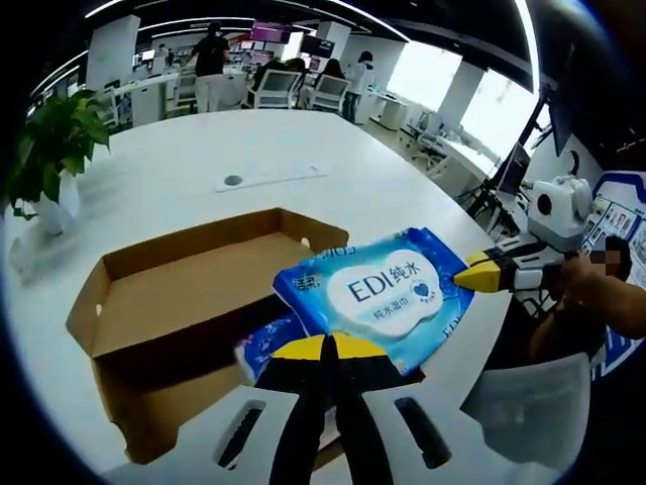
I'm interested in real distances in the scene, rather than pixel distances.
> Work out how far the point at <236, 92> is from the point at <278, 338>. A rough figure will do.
3099 millimetres.
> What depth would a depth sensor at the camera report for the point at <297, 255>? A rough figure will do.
259 millimetres.
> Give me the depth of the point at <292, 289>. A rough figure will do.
143 millimetres.
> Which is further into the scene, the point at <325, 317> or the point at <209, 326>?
The point at <209, 326>.
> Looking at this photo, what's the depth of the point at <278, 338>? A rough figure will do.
191 millimetres.
